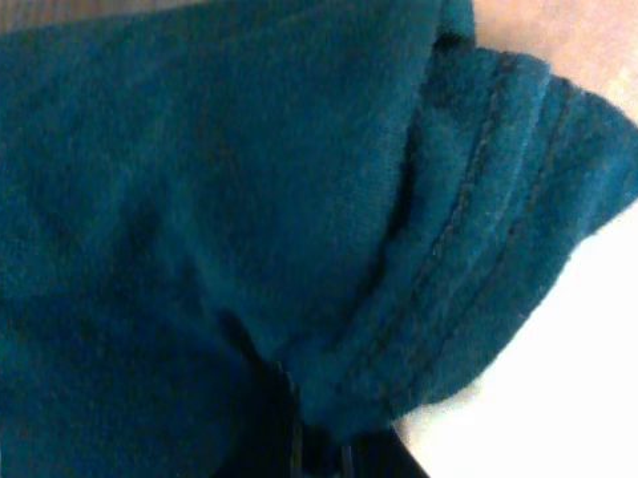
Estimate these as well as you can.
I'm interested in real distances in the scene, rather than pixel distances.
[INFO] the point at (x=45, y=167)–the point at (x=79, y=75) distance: 2.5 centimeters
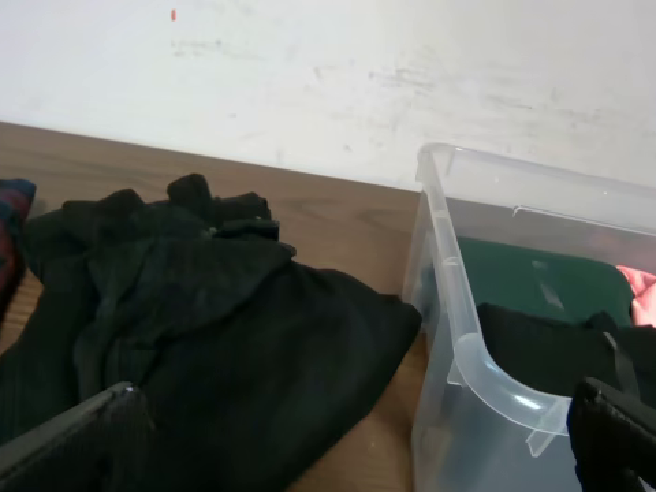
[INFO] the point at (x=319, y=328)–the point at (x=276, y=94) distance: 37.4 centimeters
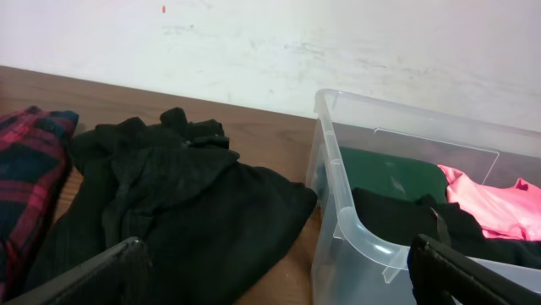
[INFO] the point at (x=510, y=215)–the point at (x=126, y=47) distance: 69.3 centimeters
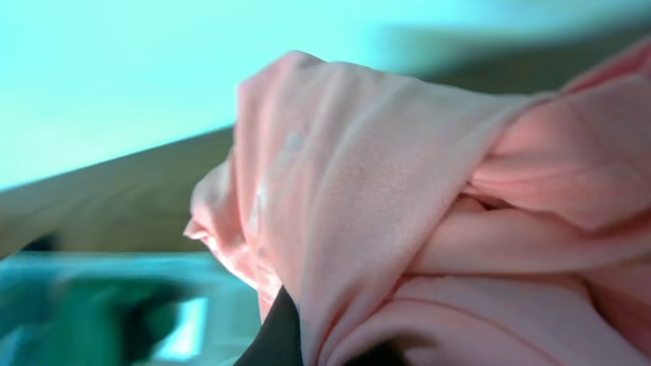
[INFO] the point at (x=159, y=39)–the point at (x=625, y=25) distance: 47.6 centimeters
